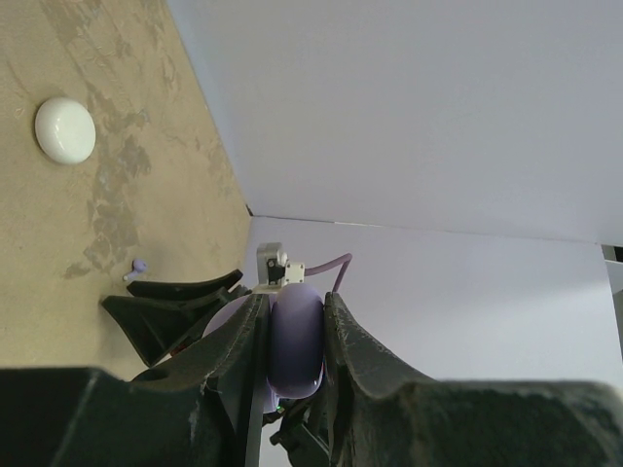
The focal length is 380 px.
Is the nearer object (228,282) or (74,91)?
(74,91)

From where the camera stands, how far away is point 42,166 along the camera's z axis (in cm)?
28.3

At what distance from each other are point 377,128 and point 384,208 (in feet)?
0.97

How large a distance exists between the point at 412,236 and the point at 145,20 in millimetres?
781

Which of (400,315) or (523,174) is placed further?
(400,315)

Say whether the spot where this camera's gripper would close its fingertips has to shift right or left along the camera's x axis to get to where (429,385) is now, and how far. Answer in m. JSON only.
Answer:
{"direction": "right", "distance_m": 0.018}

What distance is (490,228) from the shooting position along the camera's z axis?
3.210 ft

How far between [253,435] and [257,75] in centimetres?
57.0

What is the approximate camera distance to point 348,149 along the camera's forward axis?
72.9cm

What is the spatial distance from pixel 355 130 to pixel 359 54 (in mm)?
163

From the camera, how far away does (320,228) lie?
1.01 metres

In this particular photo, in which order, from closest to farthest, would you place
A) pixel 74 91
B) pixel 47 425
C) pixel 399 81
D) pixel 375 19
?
pixel 47 425
pixel 74 91
pixel 375 19
pixel 399 81

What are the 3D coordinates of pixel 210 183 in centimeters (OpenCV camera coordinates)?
(-18.3, -9.3, 65.6)

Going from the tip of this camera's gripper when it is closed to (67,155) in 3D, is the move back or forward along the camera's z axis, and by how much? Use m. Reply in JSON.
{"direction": "forward", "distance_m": 0.136}

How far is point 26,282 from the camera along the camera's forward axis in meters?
0.28

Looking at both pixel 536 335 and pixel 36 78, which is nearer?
pixel 36 78

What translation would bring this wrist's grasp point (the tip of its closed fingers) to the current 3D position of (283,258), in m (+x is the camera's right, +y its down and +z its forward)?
(-0.025, -0.003, 0.234)

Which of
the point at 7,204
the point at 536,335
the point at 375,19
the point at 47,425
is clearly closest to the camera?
the point at 47,425

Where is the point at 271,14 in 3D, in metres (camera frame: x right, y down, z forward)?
(-0.059, -0.288, 0.485)

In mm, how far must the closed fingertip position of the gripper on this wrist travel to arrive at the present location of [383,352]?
65

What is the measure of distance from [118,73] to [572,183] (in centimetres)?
82.3

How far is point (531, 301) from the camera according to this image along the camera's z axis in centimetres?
94.5

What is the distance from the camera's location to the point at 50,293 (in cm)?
30.2

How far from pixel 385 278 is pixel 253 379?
2.904 ft

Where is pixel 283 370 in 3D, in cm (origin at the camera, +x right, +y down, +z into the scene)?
(-1.1, 4.5, 12.7)

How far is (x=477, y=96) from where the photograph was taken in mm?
582

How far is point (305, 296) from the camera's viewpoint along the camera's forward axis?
5.41 inches
